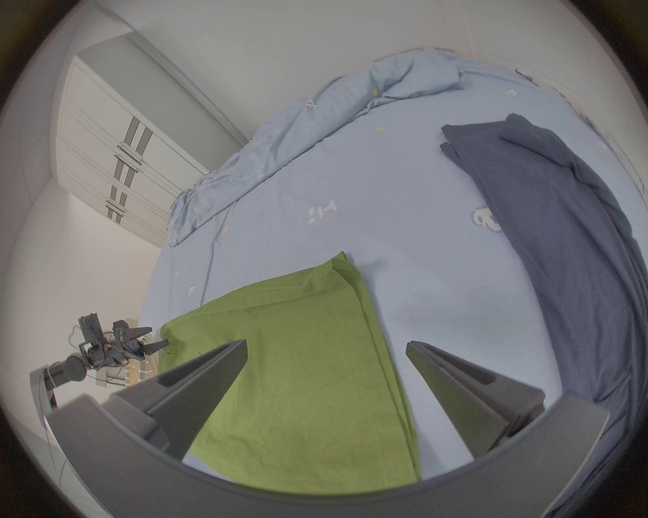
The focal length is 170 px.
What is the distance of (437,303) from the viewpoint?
13.9 cm

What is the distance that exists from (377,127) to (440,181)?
21.8cm

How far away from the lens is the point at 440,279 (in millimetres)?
146

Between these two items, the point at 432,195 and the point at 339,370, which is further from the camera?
the point at 432,195

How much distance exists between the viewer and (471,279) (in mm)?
131

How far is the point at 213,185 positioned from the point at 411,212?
26.40 inches

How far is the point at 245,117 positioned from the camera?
3.489ft

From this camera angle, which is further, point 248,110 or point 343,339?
point 248,110

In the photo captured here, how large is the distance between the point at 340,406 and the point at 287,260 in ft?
0.645

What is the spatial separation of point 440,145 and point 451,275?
0.663 feet

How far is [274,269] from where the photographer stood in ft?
0.859

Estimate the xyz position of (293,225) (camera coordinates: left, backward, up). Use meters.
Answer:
(0.051, -0.286, 0.057)

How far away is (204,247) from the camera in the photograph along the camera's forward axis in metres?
0.464

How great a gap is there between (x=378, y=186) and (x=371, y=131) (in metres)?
0.181

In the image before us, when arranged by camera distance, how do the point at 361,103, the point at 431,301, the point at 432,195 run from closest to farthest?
the point at 431,301
the point at 432,195
the point at 361,103

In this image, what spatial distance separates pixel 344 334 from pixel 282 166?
0.428 metres

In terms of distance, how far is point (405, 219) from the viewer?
0.192 metres

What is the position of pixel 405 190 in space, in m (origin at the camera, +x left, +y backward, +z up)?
(-0.108, -0.208, 0.091)

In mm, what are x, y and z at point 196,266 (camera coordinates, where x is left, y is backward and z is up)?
(368, -438, -19)

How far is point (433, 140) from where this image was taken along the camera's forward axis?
21.9 centimetres

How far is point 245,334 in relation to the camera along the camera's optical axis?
0.220 metres

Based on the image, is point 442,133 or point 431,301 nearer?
point 431,301

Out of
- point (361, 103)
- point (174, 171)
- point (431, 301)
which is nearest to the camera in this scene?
point (431, 301)
